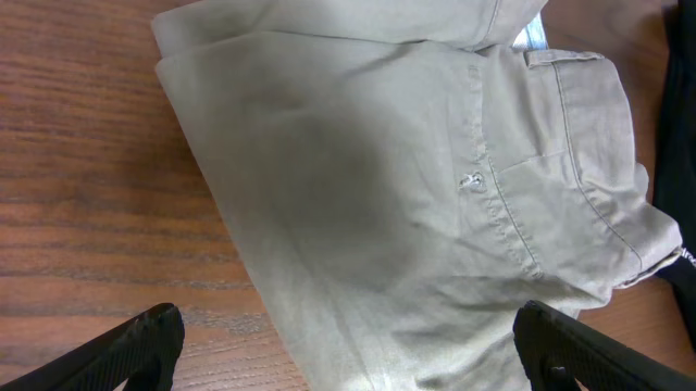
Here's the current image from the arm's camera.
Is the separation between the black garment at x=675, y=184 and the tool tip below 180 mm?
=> No.
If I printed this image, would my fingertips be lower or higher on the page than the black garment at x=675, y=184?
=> Lower.
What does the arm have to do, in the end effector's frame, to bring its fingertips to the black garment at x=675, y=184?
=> 323 mm right / 70 mm down / 247 mm forward.
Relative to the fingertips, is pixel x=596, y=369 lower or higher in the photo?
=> Lower.
